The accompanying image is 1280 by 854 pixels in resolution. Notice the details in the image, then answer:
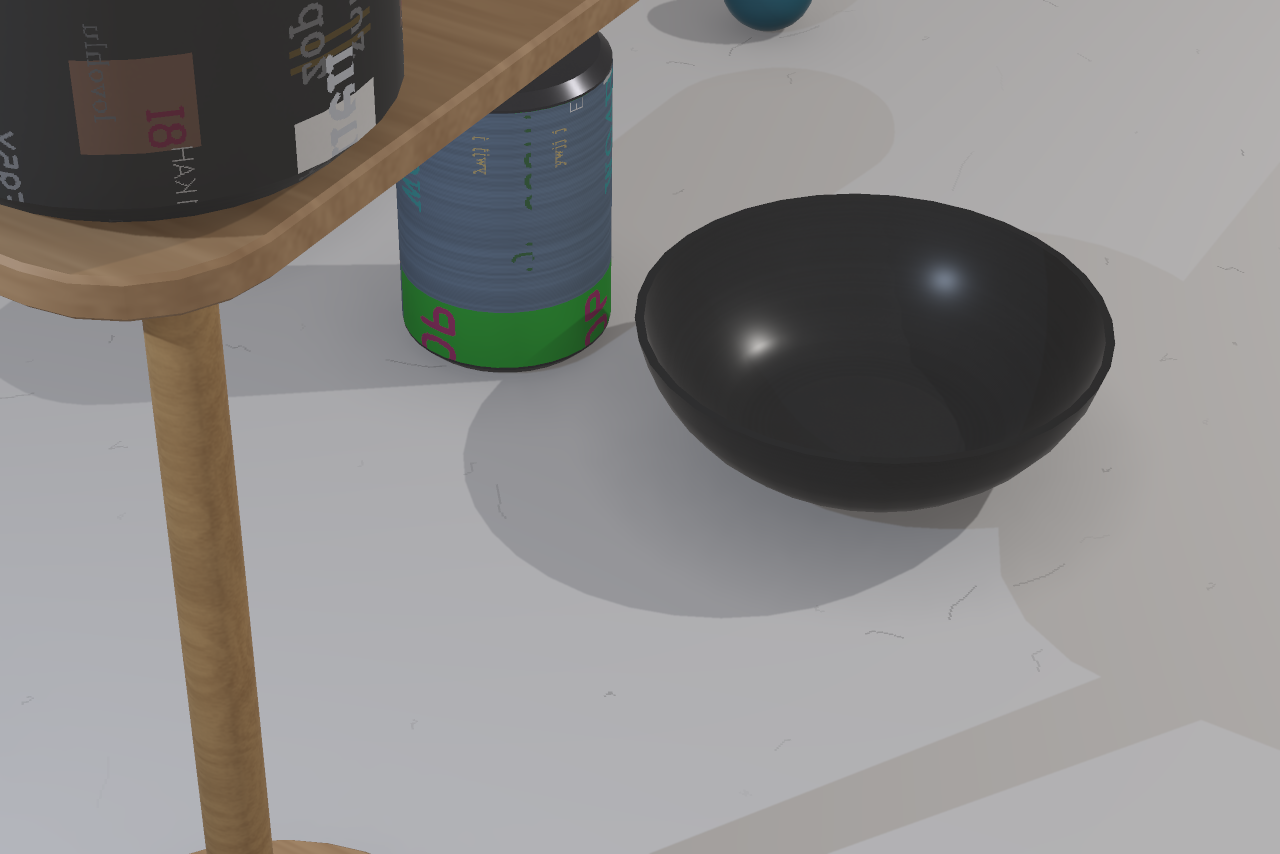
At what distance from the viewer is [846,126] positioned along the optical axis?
1.04 m

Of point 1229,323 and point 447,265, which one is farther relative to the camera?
point 1229,323

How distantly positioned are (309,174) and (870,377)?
1.672 ft

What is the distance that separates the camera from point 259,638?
2.597ft

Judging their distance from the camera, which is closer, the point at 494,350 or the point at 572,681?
the point at 572,681

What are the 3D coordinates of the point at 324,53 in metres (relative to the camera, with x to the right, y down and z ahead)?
(-0.047, -0.056, 0.392)

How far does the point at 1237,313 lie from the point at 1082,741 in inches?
9.46

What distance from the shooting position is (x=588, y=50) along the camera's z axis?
2.834ft

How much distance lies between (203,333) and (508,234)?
34.0 centimetres

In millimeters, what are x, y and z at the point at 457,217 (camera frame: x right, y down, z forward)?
(-61, -70, 866)

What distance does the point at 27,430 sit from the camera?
875mm

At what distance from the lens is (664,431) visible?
2.884 ft

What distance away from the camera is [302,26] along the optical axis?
1.268 feet

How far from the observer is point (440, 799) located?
737 millimetres

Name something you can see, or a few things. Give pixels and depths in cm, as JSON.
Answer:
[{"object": "bowl", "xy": [873, 347], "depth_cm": 90.8}]

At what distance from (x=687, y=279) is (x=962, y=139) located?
0.658ft

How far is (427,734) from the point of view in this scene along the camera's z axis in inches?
29.87

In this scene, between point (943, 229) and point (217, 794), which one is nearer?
point (217, 794)
